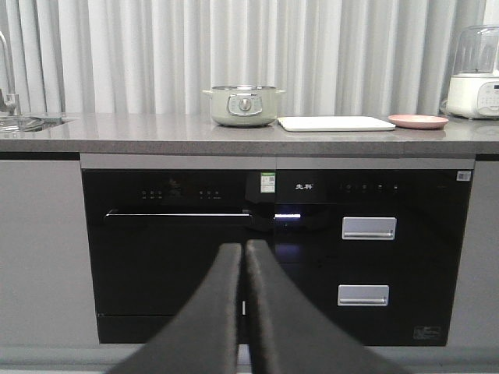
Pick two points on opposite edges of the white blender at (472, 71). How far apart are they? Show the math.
Real span ≈ 37.0 cm
Edges: (472, 26), (472, 118)
Apparent span = 118 − 26 = 92 px
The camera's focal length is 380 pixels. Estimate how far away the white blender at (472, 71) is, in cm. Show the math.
Depth = focal length × real span ÷ apparent span = 380 × 37.0 ÷ 92 = 152.8 cm
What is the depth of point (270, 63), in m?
1.679
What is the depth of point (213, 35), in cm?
165.4
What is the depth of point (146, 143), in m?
1.134
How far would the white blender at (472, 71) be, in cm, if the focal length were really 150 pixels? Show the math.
Depth = focal length × real span ÷ apparent span = 150 × 37.0 ÷ 92 = 60.3 cm
